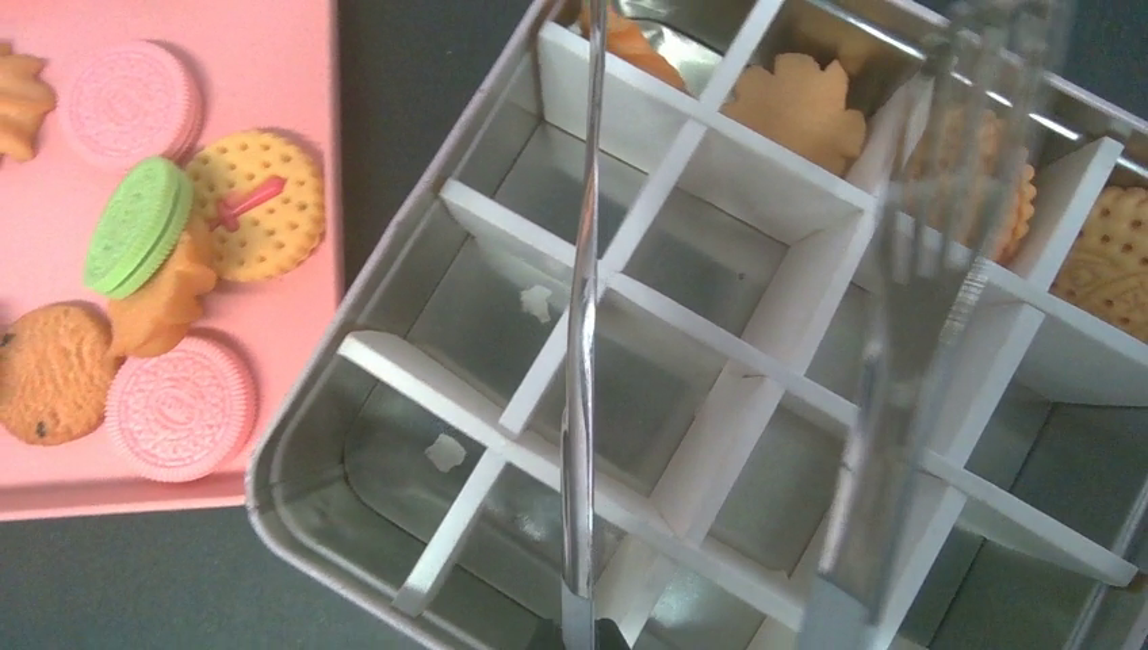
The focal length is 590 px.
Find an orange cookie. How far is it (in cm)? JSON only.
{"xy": [256, 176], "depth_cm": 18.1}
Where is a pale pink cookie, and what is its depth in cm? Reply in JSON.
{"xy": [180, 396], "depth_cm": 17.7}
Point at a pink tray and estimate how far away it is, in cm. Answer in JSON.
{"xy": [256, 44], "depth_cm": 19.3}
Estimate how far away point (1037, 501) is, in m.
0.165
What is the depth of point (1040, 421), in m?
0.176
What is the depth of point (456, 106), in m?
0.192
